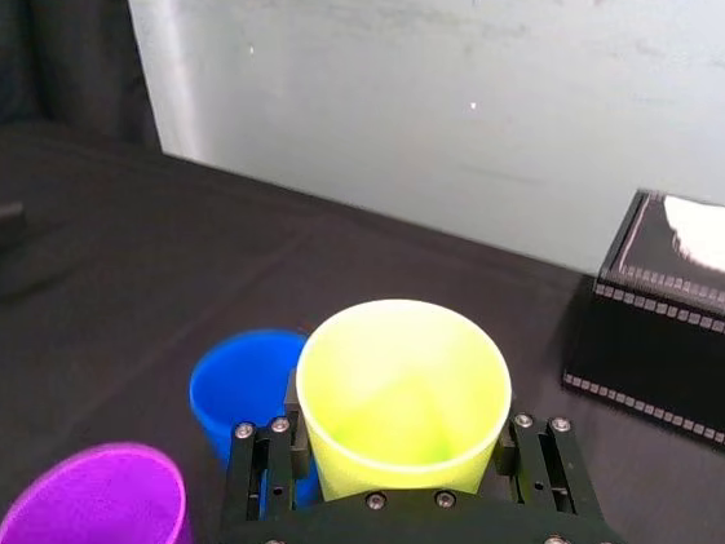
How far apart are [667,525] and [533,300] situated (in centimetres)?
18.9

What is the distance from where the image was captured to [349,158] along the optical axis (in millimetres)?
849

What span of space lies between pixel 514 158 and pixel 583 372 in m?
0.439

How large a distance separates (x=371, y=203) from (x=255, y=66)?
0.994 ft

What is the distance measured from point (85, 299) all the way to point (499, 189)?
546 millimetres

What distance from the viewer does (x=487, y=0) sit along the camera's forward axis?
0.618 meters

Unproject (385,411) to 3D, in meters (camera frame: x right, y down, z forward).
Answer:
(0.009, 0.052, 0.189)

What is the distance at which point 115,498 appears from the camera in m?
0.215

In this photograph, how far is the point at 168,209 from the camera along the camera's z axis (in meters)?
0.544

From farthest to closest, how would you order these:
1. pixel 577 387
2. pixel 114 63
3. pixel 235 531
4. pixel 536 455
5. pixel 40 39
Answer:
pixel 114 63 > pixel 40 39 > pixel 577 387 > pixel 536 455 > pixel 235 531

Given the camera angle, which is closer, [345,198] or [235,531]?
[235,531]

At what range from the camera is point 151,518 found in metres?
0.225

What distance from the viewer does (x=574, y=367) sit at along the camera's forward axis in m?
0.322

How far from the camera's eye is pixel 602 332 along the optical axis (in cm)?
29.8

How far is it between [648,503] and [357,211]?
14.33 inches

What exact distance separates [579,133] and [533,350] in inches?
15.07

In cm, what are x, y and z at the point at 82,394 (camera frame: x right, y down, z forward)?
(-18.6, 8.1, 33.4)

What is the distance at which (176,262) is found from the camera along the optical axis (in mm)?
461

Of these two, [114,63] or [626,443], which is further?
[114,63]

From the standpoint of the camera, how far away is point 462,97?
0.695 m

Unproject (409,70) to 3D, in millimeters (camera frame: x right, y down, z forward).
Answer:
(65, -283, 717)

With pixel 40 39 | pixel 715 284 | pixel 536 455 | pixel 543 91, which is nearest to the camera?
pixel 536 455

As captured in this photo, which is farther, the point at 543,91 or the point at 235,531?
the point at 543,91
